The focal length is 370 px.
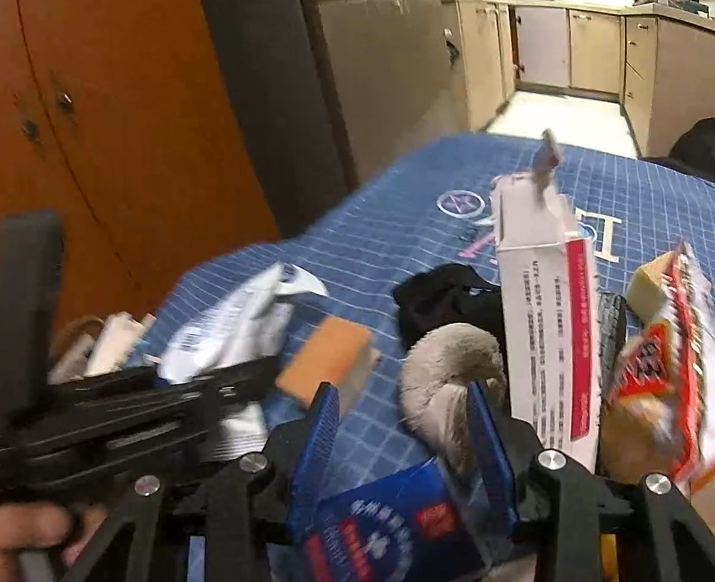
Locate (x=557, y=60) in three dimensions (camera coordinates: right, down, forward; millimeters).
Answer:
(1506, -1860, 2173)

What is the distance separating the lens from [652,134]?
1063 mm

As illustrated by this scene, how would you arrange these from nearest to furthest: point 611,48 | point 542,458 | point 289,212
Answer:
point 542,458
point 289,212
point 611,48

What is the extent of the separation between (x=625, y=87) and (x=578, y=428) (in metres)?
2.73

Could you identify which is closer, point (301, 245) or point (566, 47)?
point (301, 245)

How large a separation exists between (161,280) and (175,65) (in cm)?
47.9

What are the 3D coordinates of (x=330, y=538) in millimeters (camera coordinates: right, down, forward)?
(-14, 100, 125)

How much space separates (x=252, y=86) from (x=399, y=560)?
39.73 inches

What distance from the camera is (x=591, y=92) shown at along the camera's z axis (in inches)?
85.56

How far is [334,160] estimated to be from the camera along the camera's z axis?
2.920 feet

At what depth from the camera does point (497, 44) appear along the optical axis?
1.76 meters

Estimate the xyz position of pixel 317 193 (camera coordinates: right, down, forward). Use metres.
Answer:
(-0.113, -0.269, 0.994)

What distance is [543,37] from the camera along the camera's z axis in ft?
6.90

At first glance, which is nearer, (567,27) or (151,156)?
(151,156)

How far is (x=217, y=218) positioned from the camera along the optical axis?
0.85 m

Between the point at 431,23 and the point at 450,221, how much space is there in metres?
1.01

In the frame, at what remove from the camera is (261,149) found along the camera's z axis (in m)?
0.97

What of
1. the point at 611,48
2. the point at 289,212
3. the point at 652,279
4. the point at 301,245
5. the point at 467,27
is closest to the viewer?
the point at 652,279

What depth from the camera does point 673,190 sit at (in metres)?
0.26

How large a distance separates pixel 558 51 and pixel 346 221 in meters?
2.96

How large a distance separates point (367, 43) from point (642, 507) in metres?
0.96

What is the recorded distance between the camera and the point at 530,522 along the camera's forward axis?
5.3 centimetres
